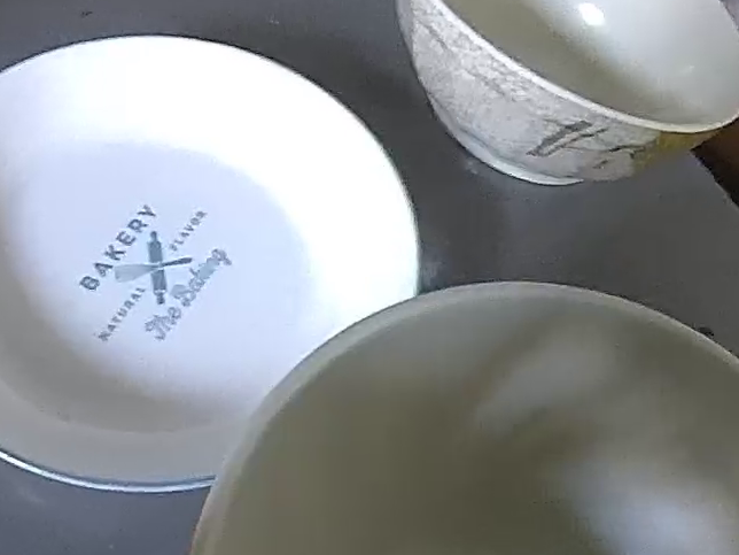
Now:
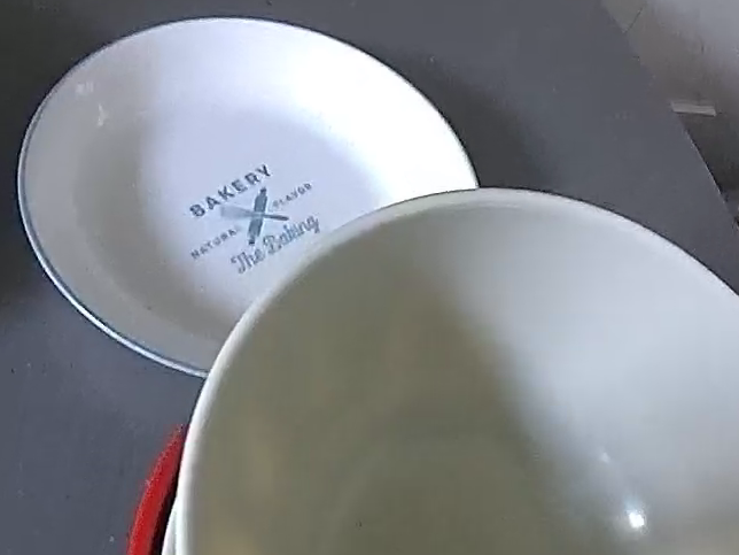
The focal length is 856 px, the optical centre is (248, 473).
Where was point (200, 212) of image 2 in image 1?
[93, 283]
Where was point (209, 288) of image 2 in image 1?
[131, 370]
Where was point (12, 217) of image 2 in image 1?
out of view
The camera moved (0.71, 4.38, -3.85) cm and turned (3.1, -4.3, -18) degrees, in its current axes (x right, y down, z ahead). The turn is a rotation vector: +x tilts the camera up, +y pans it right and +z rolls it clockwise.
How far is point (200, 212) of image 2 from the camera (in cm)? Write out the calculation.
Same point in image 1: (93, 283)
Lens distortion: too large to triangulate
Estimated depth ≈ 32.9 cm
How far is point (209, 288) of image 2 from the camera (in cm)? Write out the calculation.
Same point in image 1: (131, 370)
Lens distortion: small
Without the rotation = (131, 370) rotated by (-3.1, 4.3, 18) degrees = (225, 396)
Shift in y = 396 − 288 = 108 px
Pixels from centre = 396 − 473 = -77 px
Depth = (focal length × move down − pixels from centre × move ahead) ÷ shift = (856 × 4.38 − (-77) × (-3.85)) ÷ 108 = (3749.28 − 296.45) ÷ 108 = 3452.83 ÷ 108 = 32.0 cm
